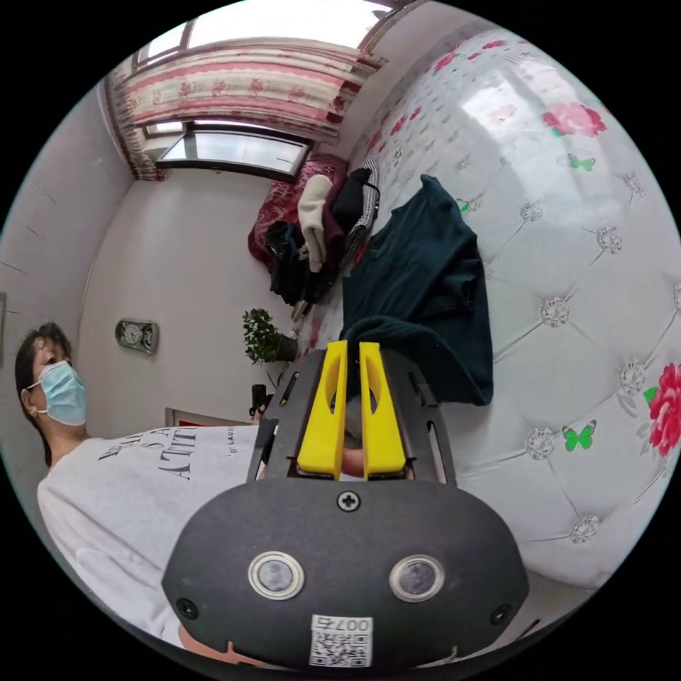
Query: Tell me the distance between the camera and the surface at <230, 206>. I need it in millimetres.
Result: 1397 millimetres.
Query: How far is the surface at <338, 194> to the surface at <325, 300>, in millimetres?
Result: 482 millimetres.
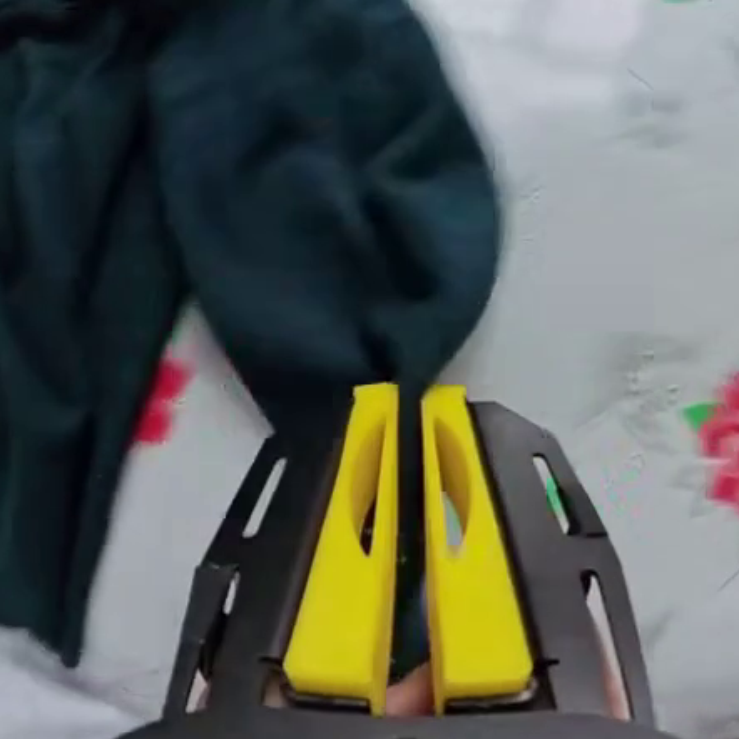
Query: Tell me the distance between the camera and the surface at <214, 452>. I need it in millimetres.
Result: 178 millimetres.
Query: How far is the surface at <117, 487> to the surface at <711, 407>, in millimetres?
Result: 258 millimetres.
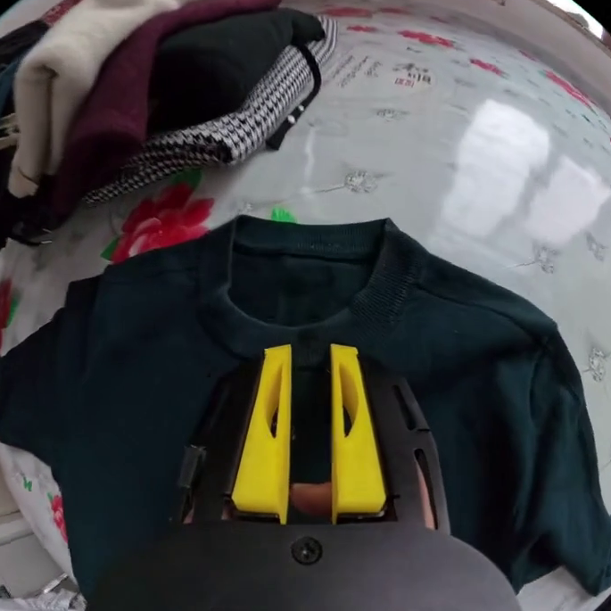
Query: Tell me the distance between the camera and the surface at <299, 171>. I need it in millimetres.
Result: 217 millimetres.
Query: How far is the surface at <91, 370> to the surface at <491, 329>, in millimetres?
Result: 312 millimetres.
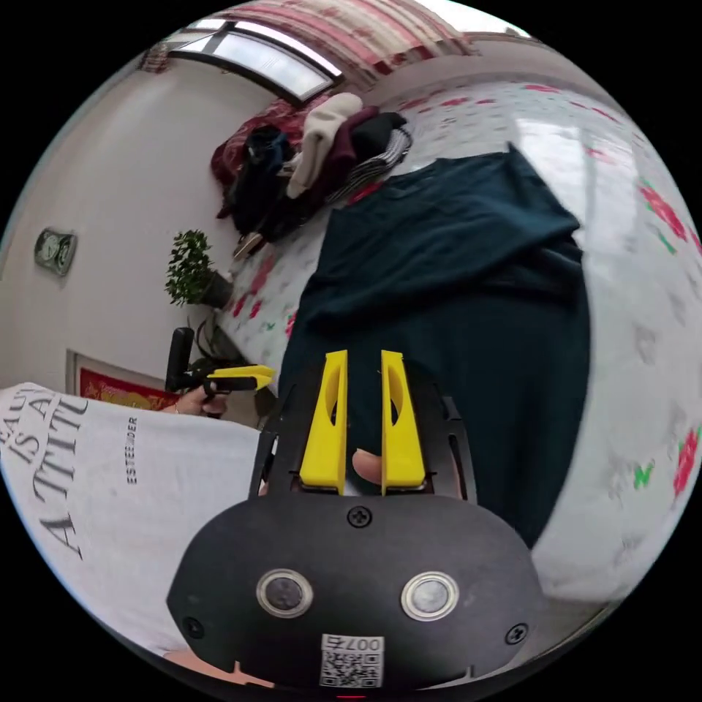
Query: Tell me the distance between the camera and the surface at <425, 200>. I need it in millimetres.
Result: 276 millimetres.
Query: How far is the surface at <425, 200> to the surface at <304, 472>, in millimetres?
Result: 399 millimetres.
